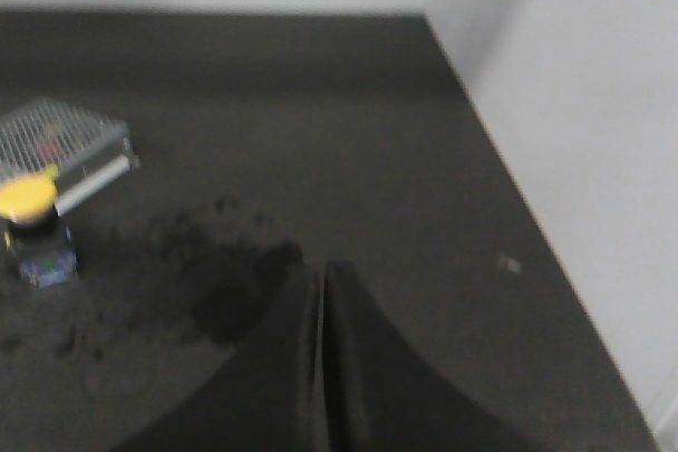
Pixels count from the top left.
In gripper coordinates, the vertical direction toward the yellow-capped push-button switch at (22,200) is down.
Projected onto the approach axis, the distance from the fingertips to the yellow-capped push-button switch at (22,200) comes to 0.232 metres.
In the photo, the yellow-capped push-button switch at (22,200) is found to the left of the gripper.
